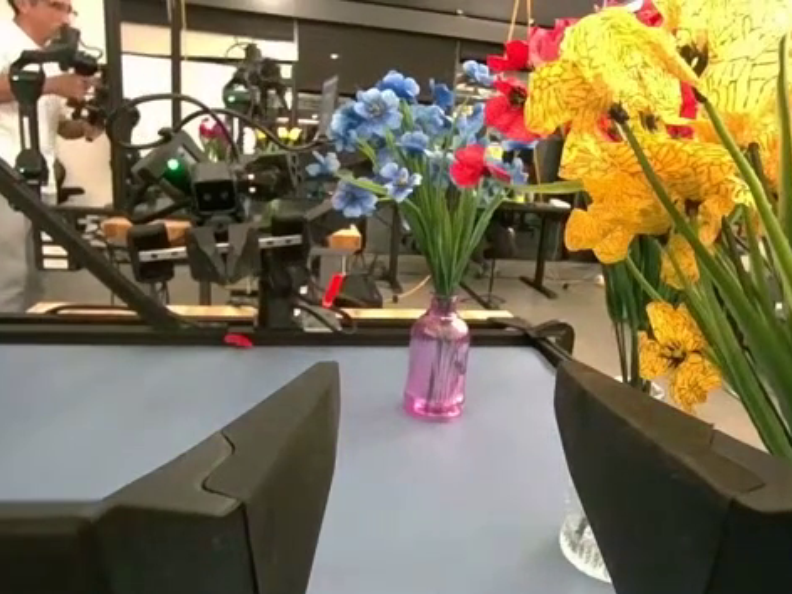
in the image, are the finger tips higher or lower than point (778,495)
Higher

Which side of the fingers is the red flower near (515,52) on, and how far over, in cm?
Right 3.9 cm

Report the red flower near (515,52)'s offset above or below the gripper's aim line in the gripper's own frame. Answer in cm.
Up 7.4 cm

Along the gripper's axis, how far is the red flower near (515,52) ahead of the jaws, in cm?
19.3 cm

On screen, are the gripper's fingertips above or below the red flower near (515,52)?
Below

